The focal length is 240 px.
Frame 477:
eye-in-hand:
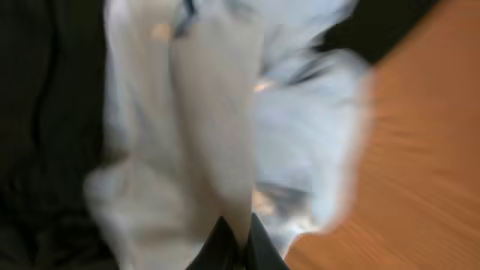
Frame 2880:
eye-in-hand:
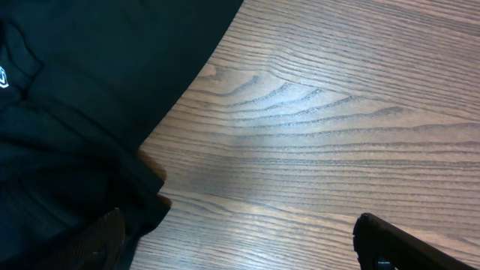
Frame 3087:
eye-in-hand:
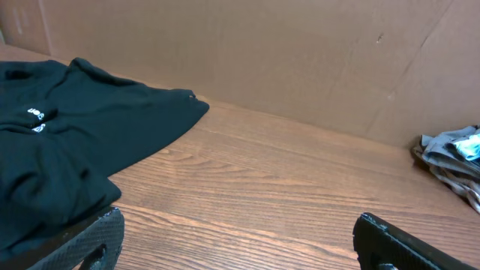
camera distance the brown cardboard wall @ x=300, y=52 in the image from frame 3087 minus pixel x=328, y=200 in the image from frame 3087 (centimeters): 14.7
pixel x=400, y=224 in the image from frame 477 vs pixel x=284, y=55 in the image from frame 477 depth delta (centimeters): 5.9
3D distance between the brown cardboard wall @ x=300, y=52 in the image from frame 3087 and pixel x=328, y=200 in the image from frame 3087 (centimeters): 32.5
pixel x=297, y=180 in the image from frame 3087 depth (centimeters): 41.5
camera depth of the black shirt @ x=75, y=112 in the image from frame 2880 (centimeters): 20.5
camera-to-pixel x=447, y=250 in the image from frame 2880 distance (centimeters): 25.7
